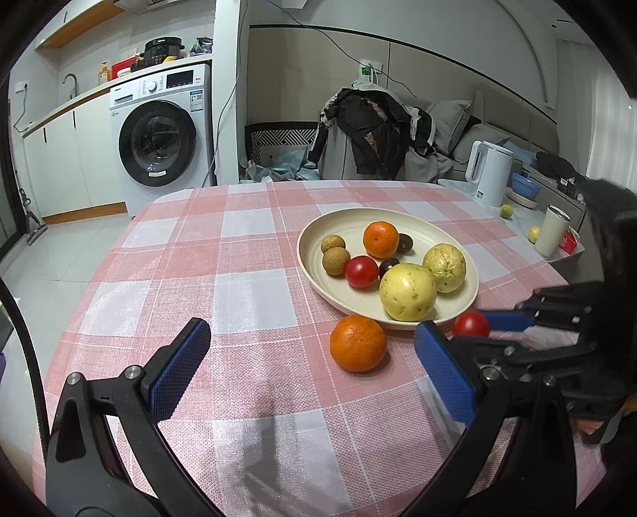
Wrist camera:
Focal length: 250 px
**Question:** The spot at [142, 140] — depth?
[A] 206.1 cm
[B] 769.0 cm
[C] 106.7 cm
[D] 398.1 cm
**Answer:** [C] 106.7 cm

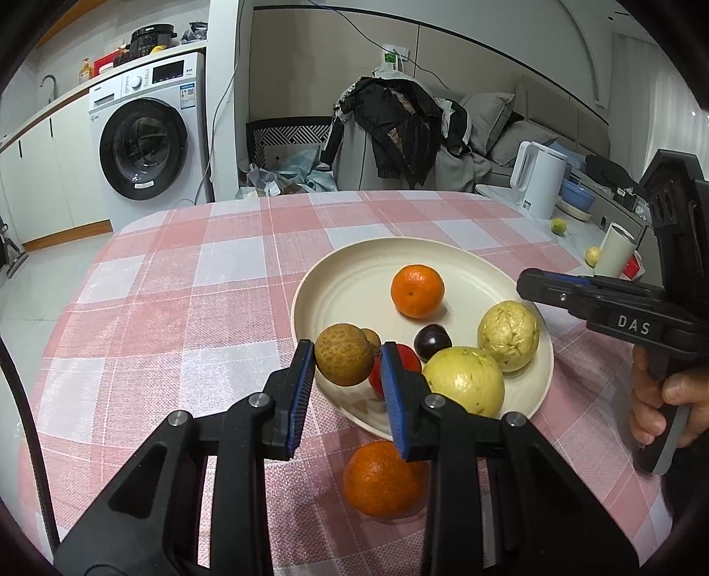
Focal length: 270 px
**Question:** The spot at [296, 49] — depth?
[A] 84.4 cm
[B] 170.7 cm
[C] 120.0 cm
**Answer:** [C] 120.0 cm

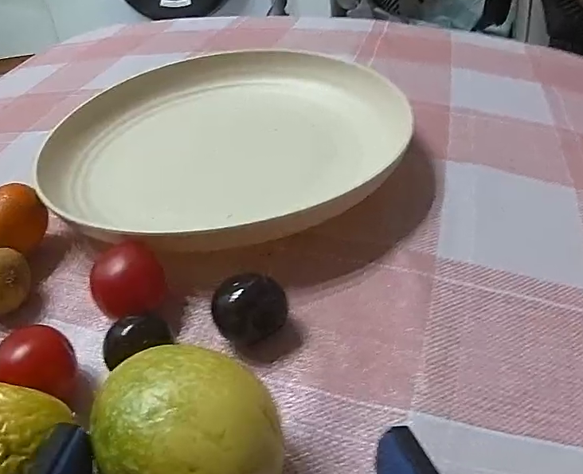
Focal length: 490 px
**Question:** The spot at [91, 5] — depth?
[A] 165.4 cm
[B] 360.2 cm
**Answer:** [A] 165.4 cm

